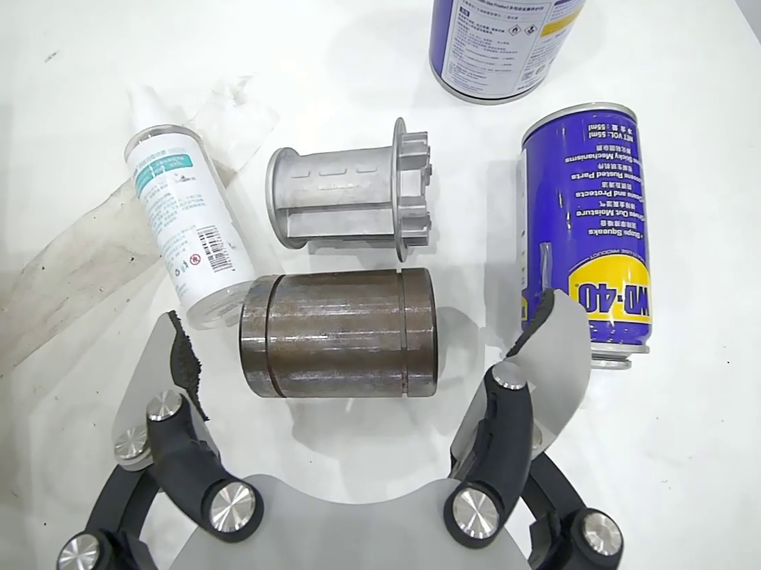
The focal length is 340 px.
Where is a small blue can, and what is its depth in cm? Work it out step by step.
Location: (587, 233)
Opposite edges: (521, 236), (646, 232)
Size in the image = sqrt((646 - 521)**2 + (236 - 232)**2) = 125 px
Physical size ~ 4.3 cm
Distance = focal length * physical size / size in the image = 340 * 4.3 / 125 = 11.7 cm
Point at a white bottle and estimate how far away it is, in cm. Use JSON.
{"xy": [182, 218], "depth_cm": 14.8}
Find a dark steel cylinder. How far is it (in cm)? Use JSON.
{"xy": [337, 338], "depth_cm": 10.7}
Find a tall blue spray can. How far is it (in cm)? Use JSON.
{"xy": [497, 12], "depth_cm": 12.0}
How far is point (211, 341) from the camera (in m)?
0.17
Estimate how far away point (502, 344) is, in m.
0.15
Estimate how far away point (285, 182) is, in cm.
13.6
